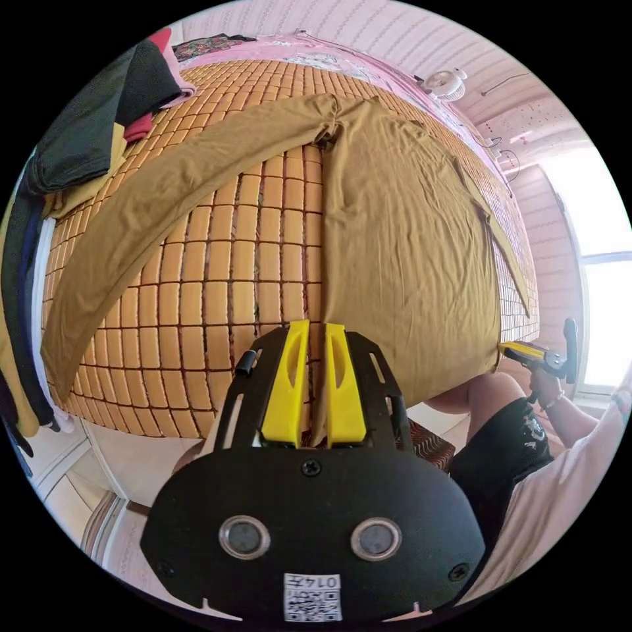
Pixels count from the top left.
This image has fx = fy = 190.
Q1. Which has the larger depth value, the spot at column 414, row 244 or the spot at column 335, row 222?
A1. The spot at column 414, row 244

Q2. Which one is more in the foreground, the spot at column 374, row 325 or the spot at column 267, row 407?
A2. The spot at column 267, row 407

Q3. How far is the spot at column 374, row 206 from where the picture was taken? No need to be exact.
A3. Roughly 19 cm

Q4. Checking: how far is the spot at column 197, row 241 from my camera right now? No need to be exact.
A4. Roughly 13 cm

